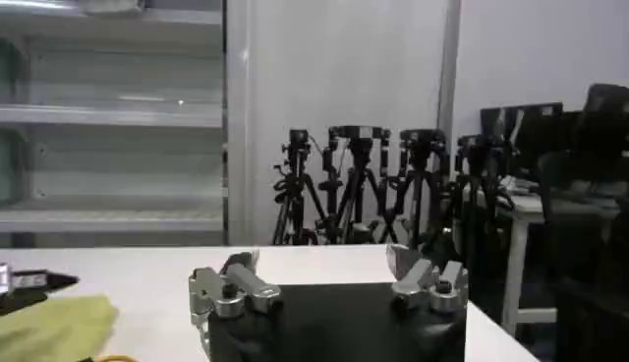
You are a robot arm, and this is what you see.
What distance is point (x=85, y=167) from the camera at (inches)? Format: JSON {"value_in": 56.9}
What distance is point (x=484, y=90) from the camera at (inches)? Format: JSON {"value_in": 72.9}
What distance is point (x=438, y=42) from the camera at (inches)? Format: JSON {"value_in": 70.7}
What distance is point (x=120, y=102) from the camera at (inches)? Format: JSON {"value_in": 57.2}
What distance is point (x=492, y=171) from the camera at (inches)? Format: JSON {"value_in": 53.8}
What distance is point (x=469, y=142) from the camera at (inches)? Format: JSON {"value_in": 56.9}
